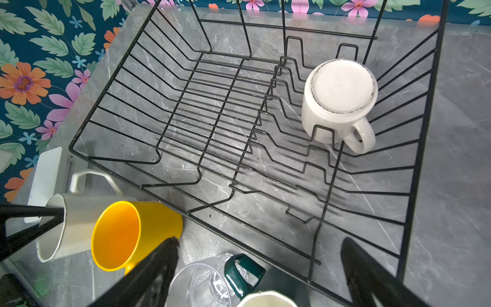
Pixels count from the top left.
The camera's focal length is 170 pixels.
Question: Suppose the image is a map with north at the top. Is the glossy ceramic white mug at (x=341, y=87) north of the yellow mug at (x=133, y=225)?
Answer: yes

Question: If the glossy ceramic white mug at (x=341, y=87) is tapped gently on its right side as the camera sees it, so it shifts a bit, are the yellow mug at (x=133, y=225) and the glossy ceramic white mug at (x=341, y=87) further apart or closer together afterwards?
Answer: closer together

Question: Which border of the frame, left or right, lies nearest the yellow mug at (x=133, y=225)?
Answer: left

